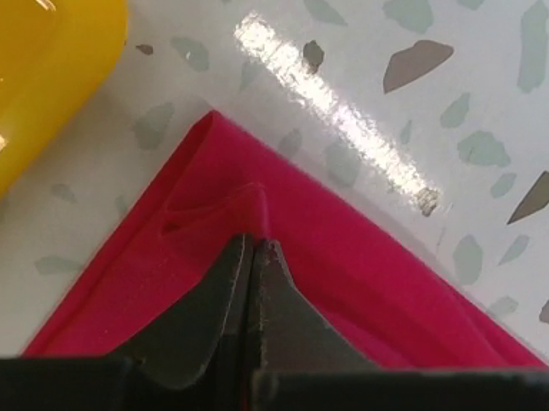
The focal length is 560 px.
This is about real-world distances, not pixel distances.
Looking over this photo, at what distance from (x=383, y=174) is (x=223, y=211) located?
0.209 ft

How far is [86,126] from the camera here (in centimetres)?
17.1

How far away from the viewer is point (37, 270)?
7.22 inches

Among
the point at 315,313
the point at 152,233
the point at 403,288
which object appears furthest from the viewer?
the point at 403,288

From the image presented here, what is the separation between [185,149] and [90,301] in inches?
2.22

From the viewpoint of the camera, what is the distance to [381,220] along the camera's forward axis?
20.1 cm

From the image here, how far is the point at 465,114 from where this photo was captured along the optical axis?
0.635 feet

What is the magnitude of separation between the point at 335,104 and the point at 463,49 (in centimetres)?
4.9

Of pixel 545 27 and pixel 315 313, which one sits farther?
pixel 545 27

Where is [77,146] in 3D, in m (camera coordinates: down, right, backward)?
(-0.019, -0.061, -0.173)

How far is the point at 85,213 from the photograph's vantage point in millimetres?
180

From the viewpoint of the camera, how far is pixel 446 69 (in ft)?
0.613

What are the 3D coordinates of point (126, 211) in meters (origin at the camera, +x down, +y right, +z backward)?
(0.002, -0.048, -0.182)

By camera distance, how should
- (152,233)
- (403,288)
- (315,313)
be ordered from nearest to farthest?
(315,313)
(152,233)
(403,288)

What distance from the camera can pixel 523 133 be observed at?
0.201m

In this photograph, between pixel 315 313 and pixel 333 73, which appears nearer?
pixel 315 313

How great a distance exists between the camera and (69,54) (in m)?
0.146

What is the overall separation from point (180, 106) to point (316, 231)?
5.8 centimetres

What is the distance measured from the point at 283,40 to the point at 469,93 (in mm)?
69

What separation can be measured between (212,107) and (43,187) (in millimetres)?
58

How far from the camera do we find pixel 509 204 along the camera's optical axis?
0.209m

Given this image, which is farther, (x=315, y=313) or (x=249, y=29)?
(x=249, y=29)

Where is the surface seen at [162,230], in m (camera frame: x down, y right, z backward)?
(0.007, -0.033, -0.166)
